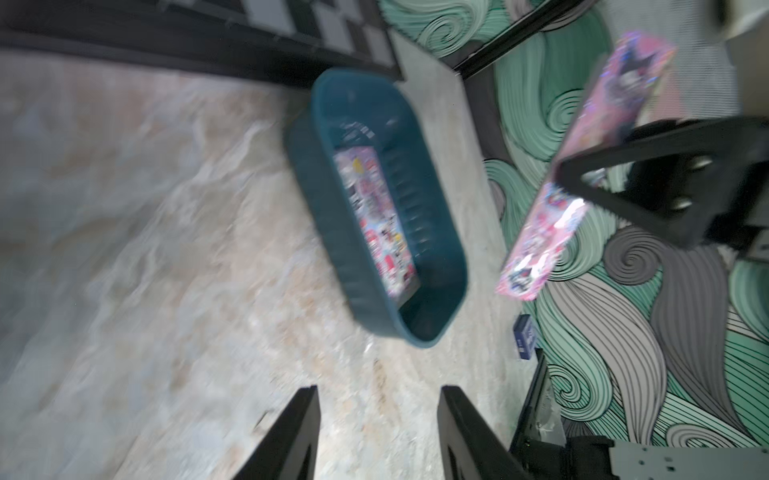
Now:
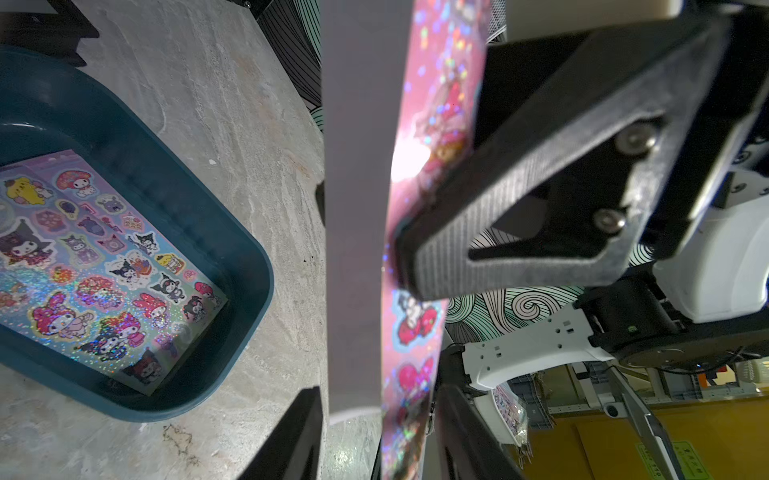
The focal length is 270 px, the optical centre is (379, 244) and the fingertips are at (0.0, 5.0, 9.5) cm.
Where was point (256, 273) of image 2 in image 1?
[454, 270]
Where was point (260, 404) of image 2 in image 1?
[422, 385]
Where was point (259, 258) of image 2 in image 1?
[460, 258]
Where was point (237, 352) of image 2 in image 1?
[446, 324]
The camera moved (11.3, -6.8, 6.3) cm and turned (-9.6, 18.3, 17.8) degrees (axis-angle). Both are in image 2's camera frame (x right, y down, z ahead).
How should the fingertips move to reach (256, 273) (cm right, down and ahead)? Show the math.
Same point in image 1: (454, 270)
Lens distortion: small
With the camera's turn undone = (454, 270) rotated by (9.6, -18.3, -17.8) degrees = (364, 215)
Disparity in x = 364 - 256 = 108 px
Pixels from centre = 364 - 379 = -15 px
Depth = (focal length * move right - pixels from centre * move ahead) / disparity = (270 * 11.3 - (-15) * 6.3) / 108 = (3051 - (-94.5)) / 108 = 3145.5 / 108 = 29.1 cm
Right of the camera ~ -13.2 cm
Down from the camera ~ 2.9 cm
Offset = (right, down, depth) - fingertips = (-13.2, 2.9, 29.1) - (0.0, 5.0, 9.5) = (-13.2, -2.1, 19.6) cm
Is that point where the fingertips would close? no
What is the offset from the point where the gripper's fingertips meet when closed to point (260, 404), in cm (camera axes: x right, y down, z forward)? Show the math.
Same point in image 1: (422, 385)
Lens distortion: small
With the camera's turn undone = (422, 385) rotated by (9.6, -18.3, -17.8) degrees = (367, 325)
Disparity in x = 367 - 260 = 107 px
Pixels from centre = 367 - 379 = -12 px
Depth = (focal length * move right - pixels from centre * move ahead) / disparity = (270 * 11.3 - (-12) * 6.3) / 107 = (3051 - (-75.6)) / 107 = 3126.6 / 107 = 29.2 cm
Right of the camera ~ -13.0 cm
Down from the camera ~ 16.2 cm
Offset = (right, down, depth) - fingertips = (-13.0, 16.2, 29.2) - (0.0, 5.0, 9.5) = (-13.0, 11.2, 19.7) cm
Is that point where the fingertips would close? no
